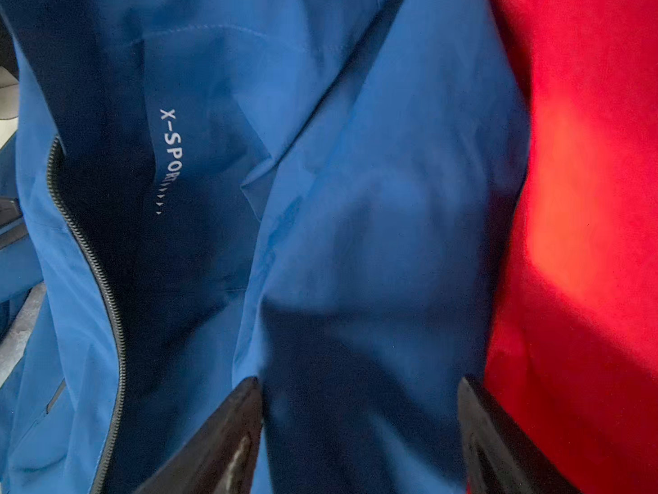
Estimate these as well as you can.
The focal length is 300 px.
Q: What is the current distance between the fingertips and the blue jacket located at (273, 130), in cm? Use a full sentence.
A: Distance from the claw tips to the blue jacket located at (273, 130) is estimated at 13.0 centimetres.
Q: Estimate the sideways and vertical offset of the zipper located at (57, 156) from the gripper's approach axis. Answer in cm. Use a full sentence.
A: To center the zipper located at (57, 156) on the tool axis, the gripper moves 13.6 centimetres to the left and 5.4 centimetres up.
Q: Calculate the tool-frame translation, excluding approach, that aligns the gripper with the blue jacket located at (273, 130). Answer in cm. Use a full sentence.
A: To center the blue jacket located at (273, 130) on the tool axis, the gripper moves 4.9 centimetres to the left and 5.9 centimetres up.
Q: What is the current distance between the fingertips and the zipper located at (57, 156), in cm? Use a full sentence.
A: Distance from the claw tips to the zipper located at (57, 156) is estimated at 16.2 centimetres.
